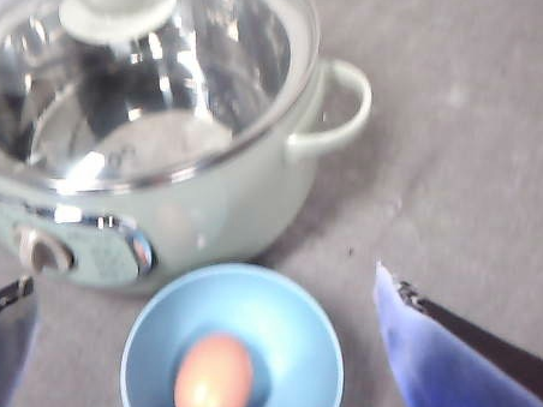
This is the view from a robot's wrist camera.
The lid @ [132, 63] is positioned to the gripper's left.
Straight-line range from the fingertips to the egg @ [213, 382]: 0.201 m.
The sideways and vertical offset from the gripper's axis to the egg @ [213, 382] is 0.001 m right and 0.142 m down.
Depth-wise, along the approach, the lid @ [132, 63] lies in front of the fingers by 0.352 m.
